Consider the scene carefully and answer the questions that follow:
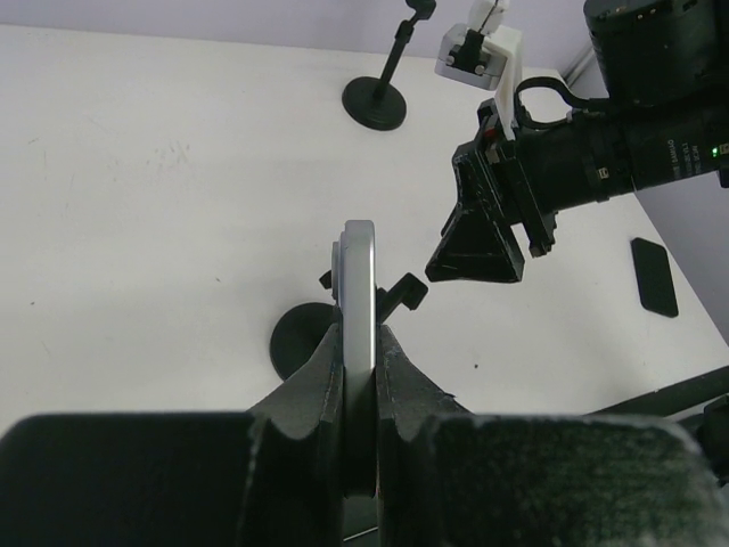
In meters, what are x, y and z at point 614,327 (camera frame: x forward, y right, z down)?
(0.696, 0.389, 0.073)

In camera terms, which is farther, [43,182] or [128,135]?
[128,135]

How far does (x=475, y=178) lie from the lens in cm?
27.4

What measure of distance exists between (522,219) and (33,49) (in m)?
0.683

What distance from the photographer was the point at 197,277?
1.724 feet

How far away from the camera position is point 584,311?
69.1cm

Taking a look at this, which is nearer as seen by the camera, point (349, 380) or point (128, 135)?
point (349, 380)

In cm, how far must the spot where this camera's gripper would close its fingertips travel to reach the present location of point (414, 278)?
23.7

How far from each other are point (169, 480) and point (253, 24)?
810 mm

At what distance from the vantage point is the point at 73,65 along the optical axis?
0.604 metres

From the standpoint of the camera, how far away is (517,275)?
31.2 centimetres

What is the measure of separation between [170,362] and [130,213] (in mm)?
194

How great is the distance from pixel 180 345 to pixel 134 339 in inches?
1.84

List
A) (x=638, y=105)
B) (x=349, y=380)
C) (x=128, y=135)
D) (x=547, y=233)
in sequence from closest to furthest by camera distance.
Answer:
(x=349, y=380), (x=638, y=105), (x=547, y=233), (x=128, y=135)

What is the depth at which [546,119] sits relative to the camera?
89.4 centimetres

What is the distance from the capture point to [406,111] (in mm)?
756

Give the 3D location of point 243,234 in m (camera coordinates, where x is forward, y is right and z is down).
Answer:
(0.569, -0.157, -0.059)

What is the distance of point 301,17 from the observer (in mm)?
717

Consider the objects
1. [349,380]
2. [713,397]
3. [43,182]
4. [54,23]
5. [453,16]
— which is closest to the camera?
[349,380]

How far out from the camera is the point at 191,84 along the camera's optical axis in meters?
0.651

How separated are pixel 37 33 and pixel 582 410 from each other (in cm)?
91.1

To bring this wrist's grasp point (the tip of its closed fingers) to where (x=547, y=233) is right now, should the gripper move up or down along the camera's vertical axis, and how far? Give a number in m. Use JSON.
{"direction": "up", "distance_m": 0.049}

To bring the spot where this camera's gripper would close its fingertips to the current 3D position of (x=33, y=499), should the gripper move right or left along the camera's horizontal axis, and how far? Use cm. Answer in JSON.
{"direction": "left", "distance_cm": 2.1}

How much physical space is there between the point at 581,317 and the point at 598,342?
0.044 metres

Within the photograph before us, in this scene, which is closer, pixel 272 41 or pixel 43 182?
pixel 43 182

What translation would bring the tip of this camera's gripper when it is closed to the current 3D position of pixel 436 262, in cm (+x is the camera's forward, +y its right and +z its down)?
(19.7, 5.6, -3.1)

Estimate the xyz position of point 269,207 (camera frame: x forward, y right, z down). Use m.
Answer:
(0.598, -0.130, -0.097)
